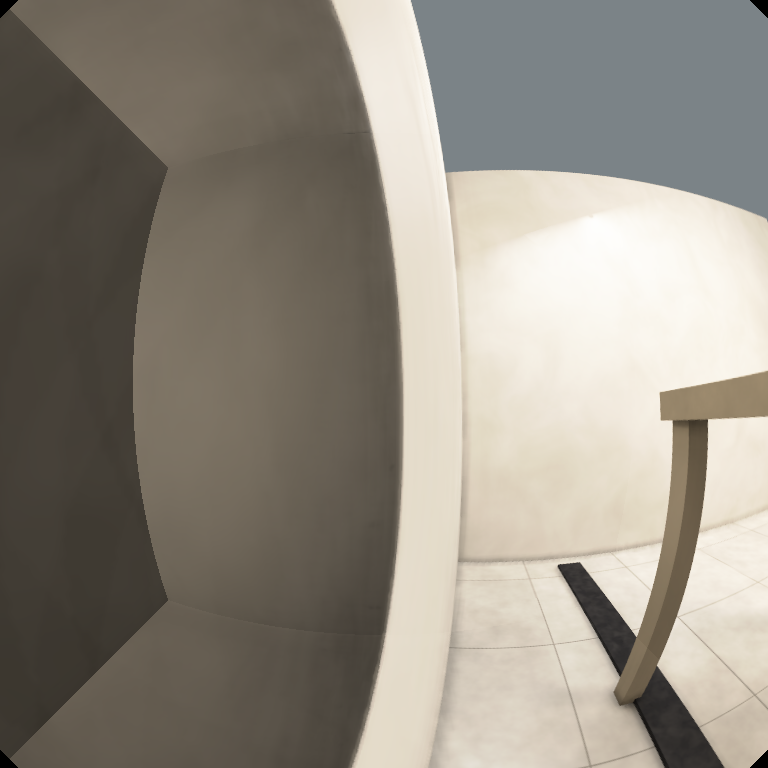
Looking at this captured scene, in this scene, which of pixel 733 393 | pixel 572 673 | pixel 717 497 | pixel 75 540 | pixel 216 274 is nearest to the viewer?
pixel 75 540

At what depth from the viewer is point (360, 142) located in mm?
271

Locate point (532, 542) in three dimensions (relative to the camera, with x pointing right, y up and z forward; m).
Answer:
(0.744, -0.794, 1.347)

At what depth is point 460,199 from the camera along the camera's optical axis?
64.45 inches

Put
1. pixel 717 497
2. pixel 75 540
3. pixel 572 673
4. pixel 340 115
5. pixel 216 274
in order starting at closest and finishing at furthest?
pixel 75 540 < pixel 216 274 < pixel 340 115 < pixel 572 673 < pixel 717 497

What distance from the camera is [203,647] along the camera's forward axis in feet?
0.244

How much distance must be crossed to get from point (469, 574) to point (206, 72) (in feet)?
5.399

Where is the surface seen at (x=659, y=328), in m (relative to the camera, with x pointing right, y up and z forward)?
(1.513, 0.305, 1.278)

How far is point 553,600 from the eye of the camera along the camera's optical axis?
93.1 centimetres

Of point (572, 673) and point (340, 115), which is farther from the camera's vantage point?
point (572, 673)

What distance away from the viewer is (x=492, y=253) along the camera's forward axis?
1559 millimetres

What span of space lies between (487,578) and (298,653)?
4.606 ft

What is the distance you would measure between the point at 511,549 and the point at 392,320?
147.4 centimetres

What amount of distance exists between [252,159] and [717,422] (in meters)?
2.249

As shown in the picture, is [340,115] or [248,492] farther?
[340,115]

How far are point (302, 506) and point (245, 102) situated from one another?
8.24 inches

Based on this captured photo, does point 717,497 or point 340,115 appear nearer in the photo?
point 340,115

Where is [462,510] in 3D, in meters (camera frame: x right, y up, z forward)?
(0.386, -0.622, 1.457)

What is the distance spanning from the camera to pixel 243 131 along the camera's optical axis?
10.3 centimetres

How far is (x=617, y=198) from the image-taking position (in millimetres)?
1389

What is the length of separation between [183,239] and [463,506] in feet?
5.208

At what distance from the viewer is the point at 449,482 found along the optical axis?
0.088m

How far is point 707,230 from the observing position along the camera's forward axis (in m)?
1.186
